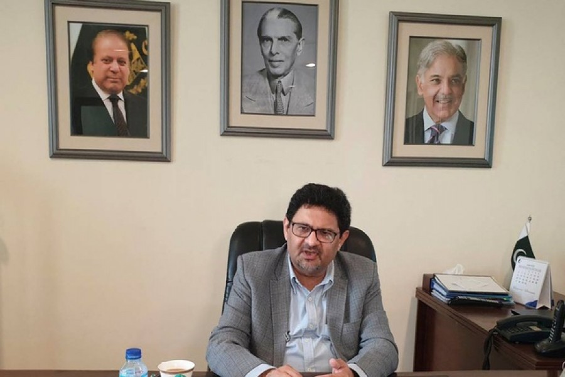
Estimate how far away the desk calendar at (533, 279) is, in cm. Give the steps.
Opposite edges: (531, 258), (531, 308)
Physical span ≈ 22.8 cm
Span in the image = 308 − 258 = 50 px
Focal length ≈ 410 px
Distance = focal length × physical span ÷ span in the image = 410 × 22.8 ÷ 50 = 187.0 cm
